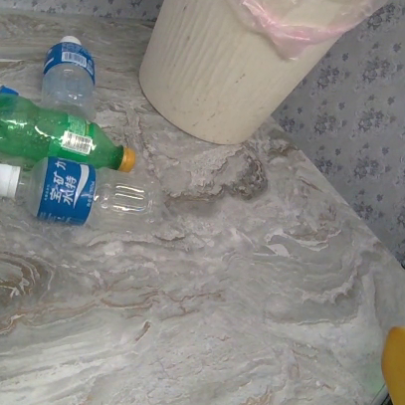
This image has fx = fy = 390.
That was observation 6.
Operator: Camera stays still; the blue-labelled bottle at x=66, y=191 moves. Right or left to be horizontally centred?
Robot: right
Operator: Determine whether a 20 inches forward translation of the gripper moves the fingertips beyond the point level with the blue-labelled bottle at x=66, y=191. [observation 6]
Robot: Yes.
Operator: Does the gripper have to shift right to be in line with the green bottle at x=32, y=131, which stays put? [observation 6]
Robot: No.
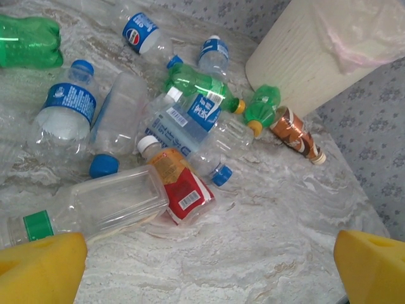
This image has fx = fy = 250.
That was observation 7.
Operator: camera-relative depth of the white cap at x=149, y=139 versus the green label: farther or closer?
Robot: farther
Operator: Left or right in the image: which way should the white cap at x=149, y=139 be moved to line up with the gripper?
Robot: right
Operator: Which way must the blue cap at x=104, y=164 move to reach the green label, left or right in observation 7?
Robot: left
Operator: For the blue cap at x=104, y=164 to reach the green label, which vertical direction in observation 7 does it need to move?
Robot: down
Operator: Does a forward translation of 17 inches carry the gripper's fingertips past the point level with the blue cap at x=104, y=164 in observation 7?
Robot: Yes.
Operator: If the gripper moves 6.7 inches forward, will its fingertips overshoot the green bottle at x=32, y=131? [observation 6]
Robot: No.
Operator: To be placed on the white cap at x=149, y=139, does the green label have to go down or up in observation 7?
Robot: up
